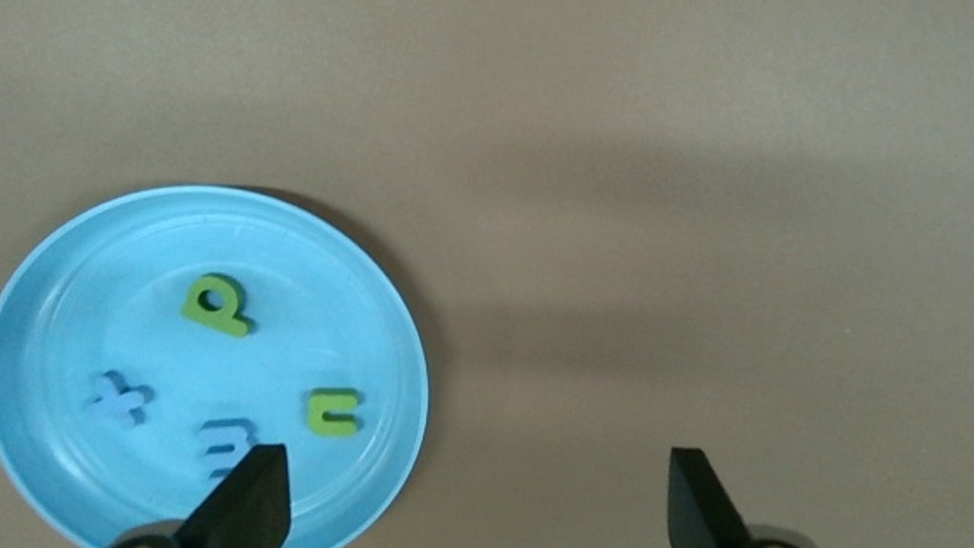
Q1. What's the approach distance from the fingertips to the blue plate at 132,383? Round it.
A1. About 15 cm along the axis.

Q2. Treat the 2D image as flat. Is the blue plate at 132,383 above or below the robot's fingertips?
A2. In the 2D image, the blue plate at 132,383 is above the robot's fingertips.

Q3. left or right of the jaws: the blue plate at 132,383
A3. It's left for the blue plate at 132,383.

